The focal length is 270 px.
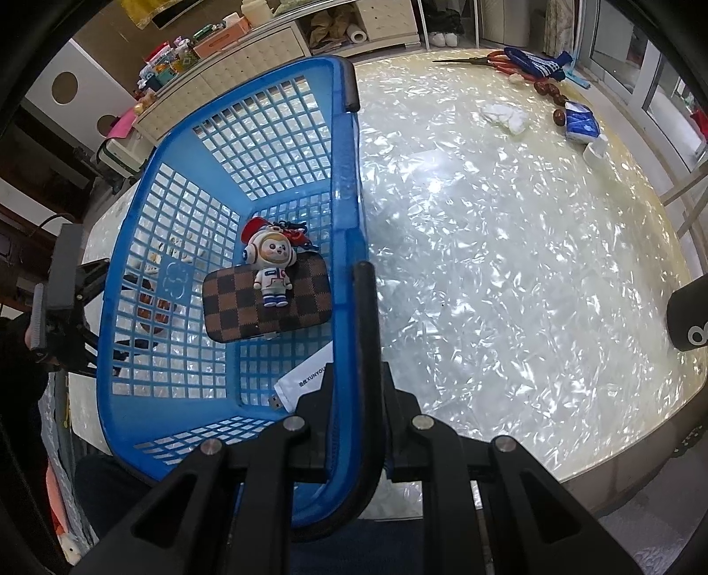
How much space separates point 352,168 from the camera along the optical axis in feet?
0.332

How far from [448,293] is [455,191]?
11.4 cm

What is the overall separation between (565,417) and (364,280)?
8.90 inches

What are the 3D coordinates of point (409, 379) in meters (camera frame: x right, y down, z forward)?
(0.046, 0.067, 0.215)

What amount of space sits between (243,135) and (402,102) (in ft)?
0.835

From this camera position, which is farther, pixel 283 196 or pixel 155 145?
pixel 155 145

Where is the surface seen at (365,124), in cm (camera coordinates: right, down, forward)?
(1.5, -23.8, 31.9)

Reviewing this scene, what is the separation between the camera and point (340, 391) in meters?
0.080

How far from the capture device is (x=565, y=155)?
224 mm

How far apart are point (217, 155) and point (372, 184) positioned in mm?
168

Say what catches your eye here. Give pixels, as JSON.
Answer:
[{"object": "blue basket", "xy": [133, 288]}]

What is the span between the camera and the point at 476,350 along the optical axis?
8.15 inches

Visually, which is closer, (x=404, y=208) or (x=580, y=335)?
(x=580, y=335)

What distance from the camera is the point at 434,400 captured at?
20.5 cm

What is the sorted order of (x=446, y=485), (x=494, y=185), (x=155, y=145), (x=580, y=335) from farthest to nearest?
(x=155, y=145) → (x=494, y=185) → (x=580, y=335) → (x=446, y=485)

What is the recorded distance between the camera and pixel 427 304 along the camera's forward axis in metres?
0.229

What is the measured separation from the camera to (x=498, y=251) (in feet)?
0.733

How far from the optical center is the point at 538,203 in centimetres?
21.7
